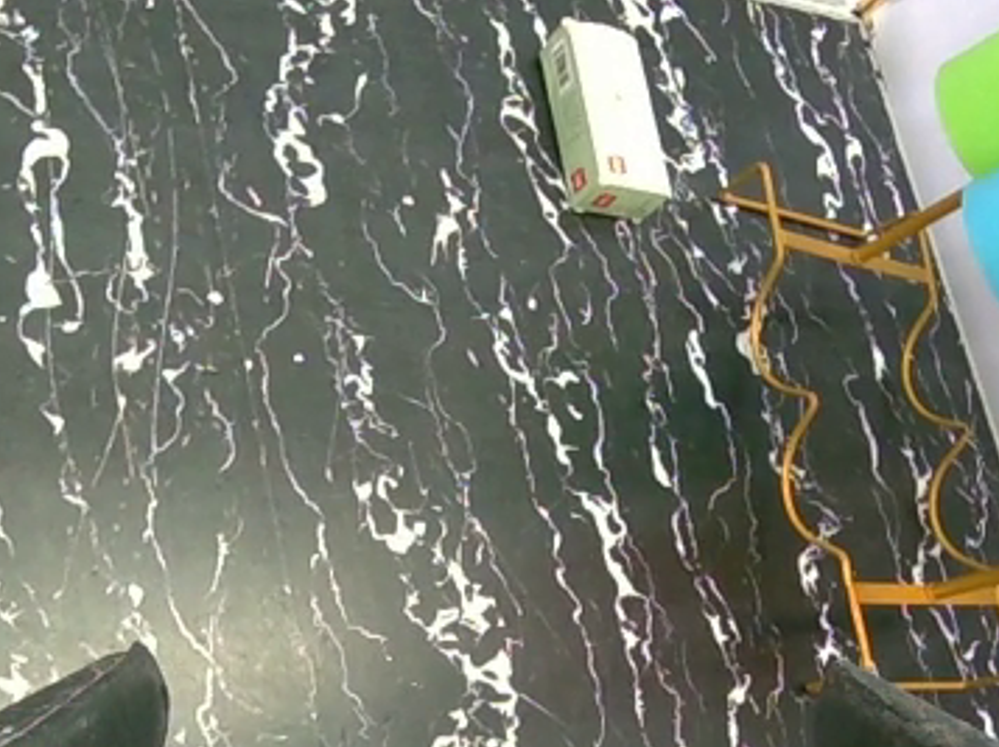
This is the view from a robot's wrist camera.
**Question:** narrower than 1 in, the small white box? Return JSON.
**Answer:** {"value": false}

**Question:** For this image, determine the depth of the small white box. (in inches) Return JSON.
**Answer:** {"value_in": 26.0}

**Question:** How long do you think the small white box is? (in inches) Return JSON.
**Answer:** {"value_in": 4.8}

